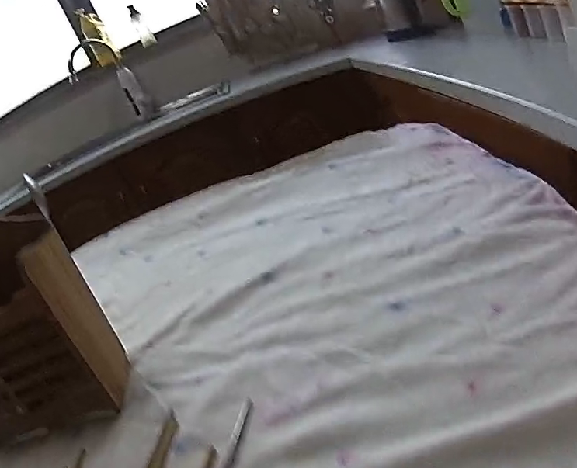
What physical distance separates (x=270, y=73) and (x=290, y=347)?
1.268 meters

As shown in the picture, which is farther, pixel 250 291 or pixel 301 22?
pixel 301 22

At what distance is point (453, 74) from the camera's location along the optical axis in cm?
71.5

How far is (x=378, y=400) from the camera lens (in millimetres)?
256

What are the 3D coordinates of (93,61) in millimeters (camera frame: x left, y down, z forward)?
(722, -724, 1710)

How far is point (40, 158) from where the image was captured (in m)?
1.861

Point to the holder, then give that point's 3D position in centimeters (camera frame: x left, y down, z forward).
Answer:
(18, 338), at (18.3, 6.4, 28.2)

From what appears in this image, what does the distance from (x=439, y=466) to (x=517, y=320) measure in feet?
0.380

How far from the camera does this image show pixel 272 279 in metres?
0.413

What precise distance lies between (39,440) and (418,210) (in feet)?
1.274

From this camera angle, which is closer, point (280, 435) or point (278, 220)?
point (280, 435)

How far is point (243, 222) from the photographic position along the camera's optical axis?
1.805 feet

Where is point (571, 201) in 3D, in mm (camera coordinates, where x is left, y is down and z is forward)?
(-315, -56, 468)

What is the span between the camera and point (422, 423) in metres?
0.233

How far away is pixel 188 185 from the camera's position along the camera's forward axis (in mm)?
1373

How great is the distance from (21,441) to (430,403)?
1.030 feet

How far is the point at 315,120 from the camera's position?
1.335 metres

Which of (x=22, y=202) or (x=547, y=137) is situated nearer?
(x=547, y=137)
